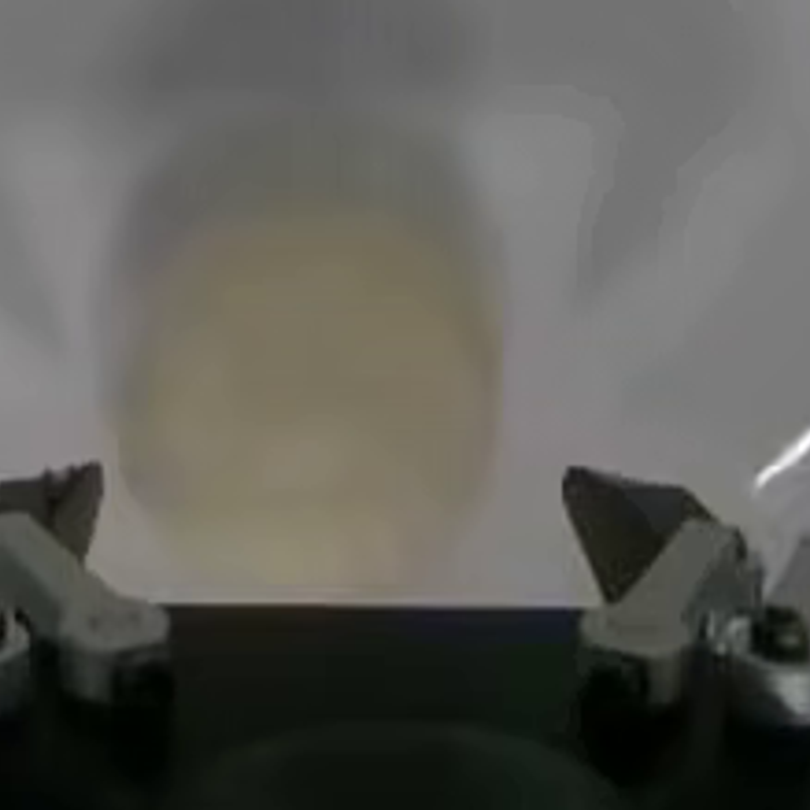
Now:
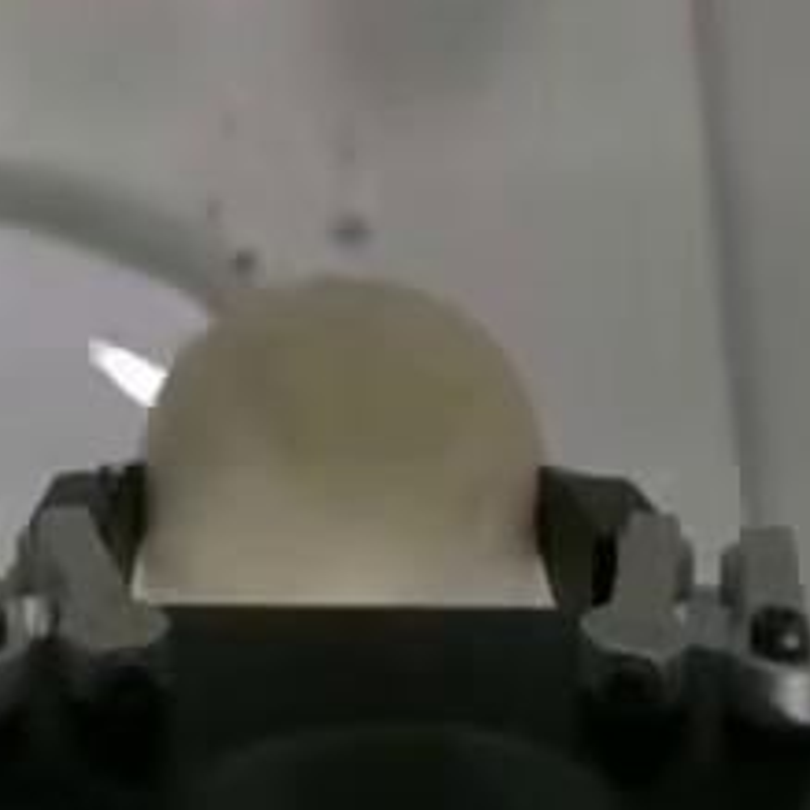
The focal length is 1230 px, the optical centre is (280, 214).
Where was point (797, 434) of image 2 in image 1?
out of view
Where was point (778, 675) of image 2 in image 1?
on the gripper
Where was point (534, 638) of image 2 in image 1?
on the gripper
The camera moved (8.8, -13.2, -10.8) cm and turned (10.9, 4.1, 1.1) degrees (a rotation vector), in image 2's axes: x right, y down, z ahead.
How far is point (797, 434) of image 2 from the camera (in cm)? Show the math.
Same point in image 1: out of view, so can't triangulate
Depth by eye ≈ 44.4 cm
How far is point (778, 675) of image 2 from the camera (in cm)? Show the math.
Same point in image 1: it moves with the camera, so can't triangulate
Depth by eye ≈ 14.8 cm
